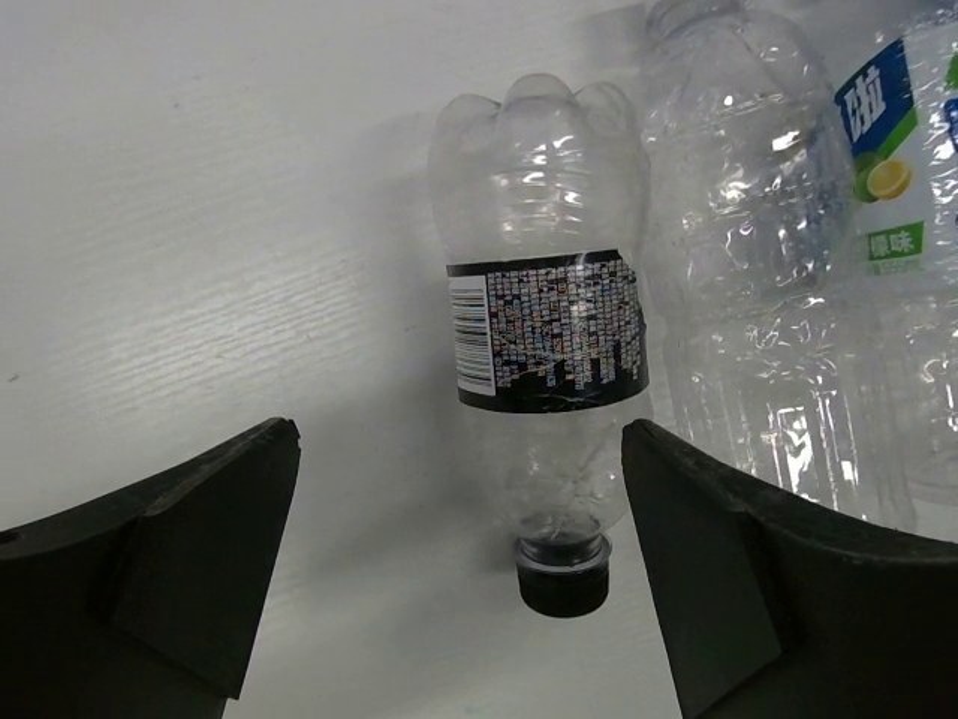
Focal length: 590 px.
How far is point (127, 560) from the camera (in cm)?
8.0
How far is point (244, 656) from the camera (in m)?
0.118
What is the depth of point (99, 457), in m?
0.186
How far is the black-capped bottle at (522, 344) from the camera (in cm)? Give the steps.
Real size ≈ 5.3 cm
Opposite edges: (455, 345), (643, 344)
Size in the image = sqrt((643 - 455)^2 + (345 - 344)^2) = 188 px
Depth = focal length * real size / size in the image = 590 * 5.3 / 188 = 16.6 cm
